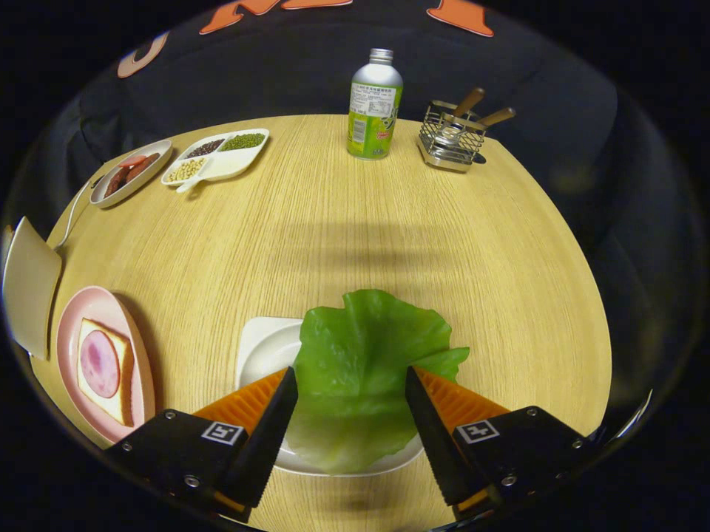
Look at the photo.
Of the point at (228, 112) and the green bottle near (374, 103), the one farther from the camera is the point at (228, 112).
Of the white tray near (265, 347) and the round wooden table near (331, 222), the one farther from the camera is the round wooden table.
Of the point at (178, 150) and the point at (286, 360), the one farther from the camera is the point at (178, 150).
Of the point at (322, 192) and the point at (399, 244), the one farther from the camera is the point at (322, 192).
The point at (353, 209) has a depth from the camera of 10 inches.
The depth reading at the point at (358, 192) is 11 inches.
